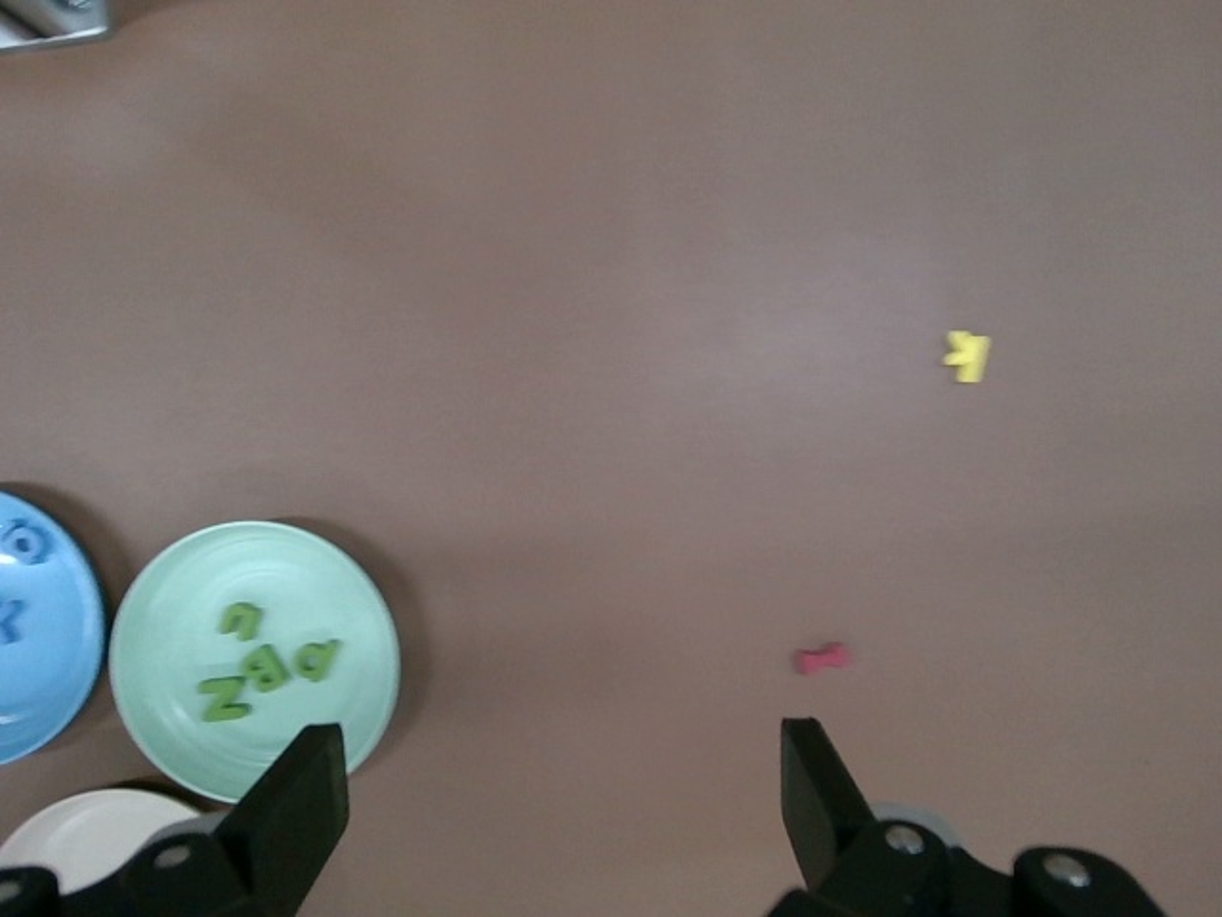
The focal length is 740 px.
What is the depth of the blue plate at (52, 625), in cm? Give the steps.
True span ≈ 15.4 cm
Edges: (52, 520), (52, 738)
Apparent span = 738 − 520 = 218 px
Depth = focal length × true span ÷ apparent span = 740 × 15.4 ÷ 218 = 52.3 cm
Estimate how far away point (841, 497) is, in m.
0.525
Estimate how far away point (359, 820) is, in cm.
53.7
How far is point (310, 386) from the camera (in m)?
0.524
